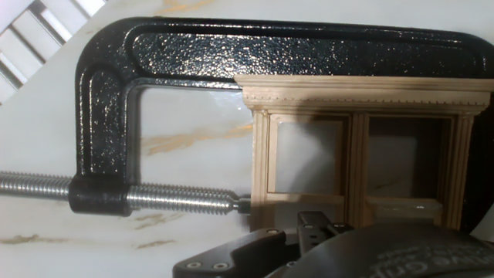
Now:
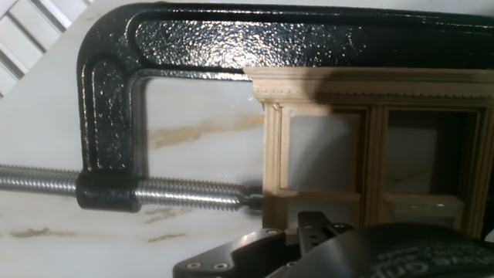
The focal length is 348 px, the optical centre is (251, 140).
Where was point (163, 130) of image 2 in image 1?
[156, 137]
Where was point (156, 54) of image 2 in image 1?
[151, 64]
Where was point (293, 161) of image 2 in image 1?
[281, 166]
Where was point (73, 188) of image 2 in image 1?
[66, 192]
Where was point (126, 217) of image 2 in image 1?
[116, 222]
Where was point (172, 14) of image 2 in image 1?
[168, 27]
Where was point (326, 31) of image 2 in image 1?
[311, 44]
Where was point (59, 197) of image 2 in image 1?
[51, 201]
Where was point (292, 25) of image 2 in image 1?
[279, 38]
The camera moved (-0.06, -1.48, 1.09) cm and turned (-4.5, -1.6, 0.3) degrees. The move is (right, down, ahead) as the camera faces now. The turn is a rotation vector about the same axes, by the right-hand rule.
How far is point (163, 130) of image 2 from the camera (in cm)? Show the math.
Match in image 1: (156, 137)
Lens distortion: small
Corrected for the turn = (156, 137) rotated by (4.5, 1.6, -0.3) degrees = (166, 110)
Parallax in y = 110 - 130 = -20 px
Pixels from centre = 110 - 140 = -30 px
Depth = (focal length * move down - pixels from centre * move ahead) / parallax = (348 * (-1.48) - (-30) * 1.09) / (-20) = (-515.04 - (-32.7)) / (-20) = -482.34 / (-20) = 24.1 cm
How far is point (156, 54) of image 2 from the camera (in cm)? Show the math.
Match in image 1: (151, 64)
Lens distortion: small
Corrected for the turn = (151, 64) rotated by (4.5, 1.6, -0.3) degrees = (159, 36)
Parallax in y = 36 - 54 = -18 px
Pixels from centre = 36 - 140 = -104 px
Depth = (focal length * move down - pixels from centre * move ahead) / parallax = (348 * (-1.48) - (-104) * 1.09) / (-18) = (-515.04 - (-113.36)) / (-18) = -401.68 / (-18) = 22.3 cm
